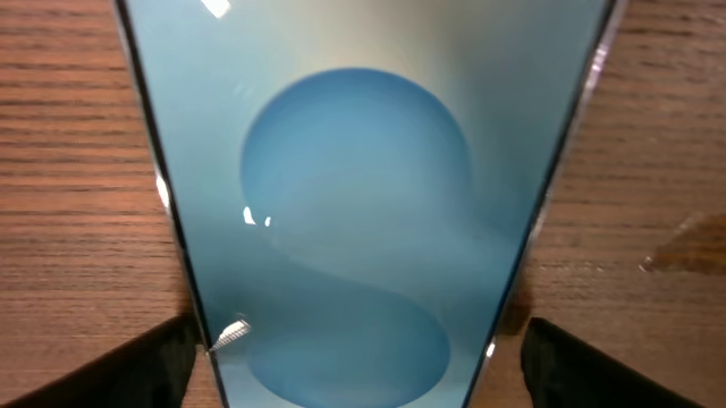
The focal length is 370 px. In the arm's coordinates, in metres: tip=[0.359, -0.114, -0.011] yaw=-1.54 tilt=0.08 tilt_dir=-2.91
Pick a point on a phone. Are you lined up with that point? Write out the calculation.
Phone: pixel (361, 120)
Going straight down, the gripper lands at: (359, 335)
Gap right in the image ≈ 0.001 m
Gap up in the image ≈ 0.057 m
Image right, in the arm's axes = (cos(yaw), sin(yaw)) = (cos(-1.54), sin(-1.54)) = (0.031, -1.000)
Image up, in the arm's axes = (-sin(yaw), cos(yaw)) = (1.000, 0.031)
Move = gap right × image right + gap up × image up = 0.001 × (0.031, -1.000) + 0.057 × (1.000, 0.031) = (0.057, 0.001) m
Goal = tip + move = (0.359, -0.114) + (0.057, 0.001) = (0.416, -0.113) m
Length of the move = √(0.057² + 0.001²) = 0.057 m
Lined up (within 0.02 m)? 0.057 ≥ 0.02, so no
